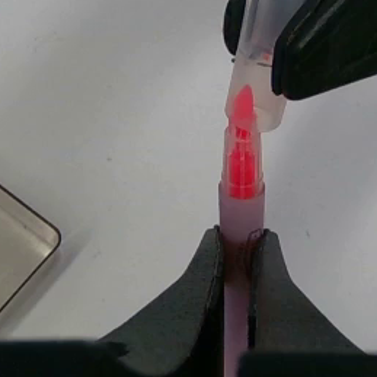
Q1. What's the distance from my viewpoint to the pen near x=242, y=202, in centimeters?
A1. Depth: 12.9 centimeters.

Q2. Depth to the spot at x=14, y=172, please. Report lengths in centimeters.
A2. It's roughly 45.1 centimeters from the lens.

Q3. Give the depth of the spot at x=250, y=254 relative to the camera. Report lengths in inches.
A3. The depth is 5.1 inches.

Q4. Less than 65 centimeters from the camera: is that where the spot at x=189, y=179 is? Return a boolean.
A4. true

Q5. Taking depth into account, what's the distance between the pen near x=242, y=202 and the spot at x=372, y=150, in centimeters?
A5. Just about 43.4 centimeters.

